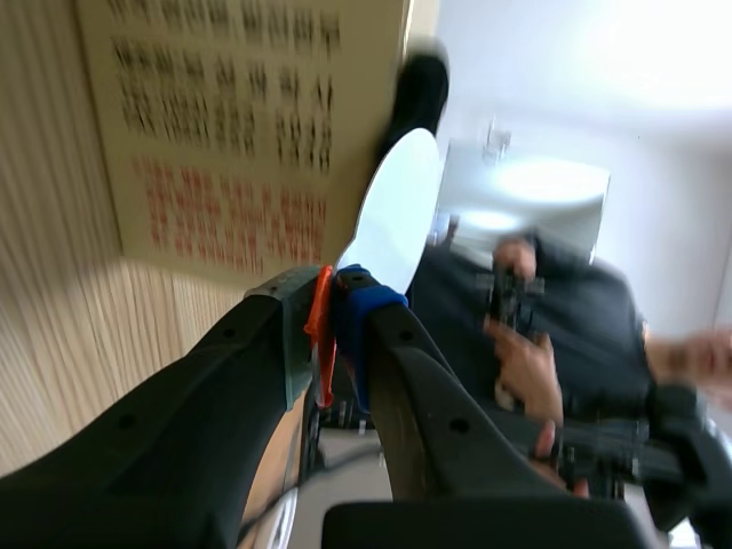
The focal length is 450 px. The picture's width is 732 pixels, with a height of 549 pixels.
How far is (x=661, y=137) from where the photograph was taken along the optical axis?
2343 mm

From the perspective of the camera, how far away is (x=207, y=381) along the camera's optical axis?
0.07 metres

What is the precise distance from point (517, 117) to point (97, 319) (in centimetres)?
264.3

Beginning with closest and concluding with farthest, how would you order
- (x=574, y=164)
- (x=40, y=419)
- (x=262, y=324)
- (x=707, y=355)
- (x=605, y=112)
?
(x=262, y=324)
(x=40, y=419)
(x=707, y=355)
(x=605, y=112)
(x=574, y=164)

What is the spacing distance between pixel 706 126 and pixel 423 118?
262.8cm

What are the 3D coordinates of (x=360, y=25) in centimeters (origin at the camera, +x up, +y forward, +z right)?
(6.6, 11.8, -0.3)

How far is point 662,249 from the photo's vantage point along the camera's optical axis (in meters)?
2.39

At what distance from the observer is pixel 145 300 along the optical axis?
0.21m

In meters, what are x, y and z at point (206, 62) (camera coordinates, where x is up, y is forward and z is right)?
(0.063, 0.133, -0.050)

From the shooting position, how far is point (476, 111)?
99.06 inches

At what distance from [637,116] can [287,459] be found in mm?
2360

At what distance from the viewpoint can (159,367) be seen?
0.23 m

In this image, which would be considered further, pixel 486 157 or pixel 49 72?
pixel 486 157

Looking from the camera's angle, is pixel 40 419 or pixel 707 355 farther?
pixel 707 355

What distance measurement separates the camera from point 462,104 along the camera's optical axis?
253.2 centimetres

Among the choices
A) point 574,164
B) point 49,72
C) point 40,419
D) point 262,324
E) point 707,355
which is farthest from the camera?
point 574,164

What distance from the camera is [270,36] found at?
4.91 inches

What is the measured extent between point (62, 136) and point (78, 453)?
0.12m

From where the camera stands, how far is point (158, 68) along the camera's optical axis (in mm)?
137

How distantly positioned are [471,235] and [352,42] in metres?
2.69

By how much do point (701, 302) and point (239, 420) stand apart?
9.499 feet

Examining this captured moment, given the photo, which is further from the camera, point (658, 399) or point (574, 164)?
point (574, 164)

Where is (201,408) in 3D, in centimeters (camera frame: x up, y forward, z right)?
(-2.0, 6.6, -2.5)
